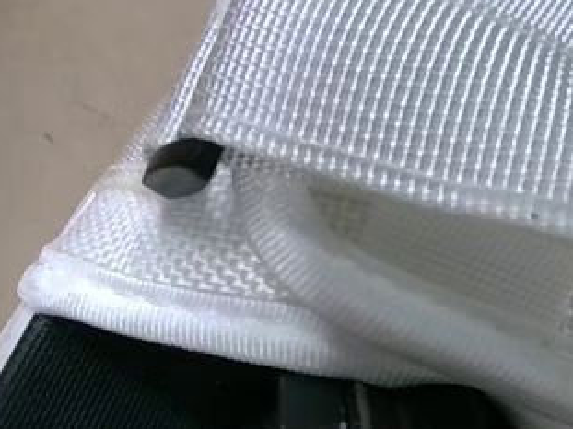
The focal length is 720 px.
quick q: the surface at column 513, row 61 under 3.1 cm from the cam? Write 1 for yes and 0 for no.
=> 0
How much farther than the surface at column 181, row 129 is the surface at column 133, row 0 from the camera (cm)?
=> 10.5
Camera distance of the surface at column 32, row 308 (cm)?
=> 8.7
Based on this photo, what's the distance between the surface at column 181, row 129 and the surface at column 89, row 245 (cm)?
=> 2.1
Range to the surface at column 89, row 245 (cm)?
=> 8.2
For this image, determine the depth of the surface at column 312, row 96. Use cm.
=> 6.7
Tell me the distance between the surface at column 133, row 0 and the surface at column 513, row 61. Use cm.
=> 12.5
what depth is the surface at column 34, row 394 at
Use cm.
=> 7.9
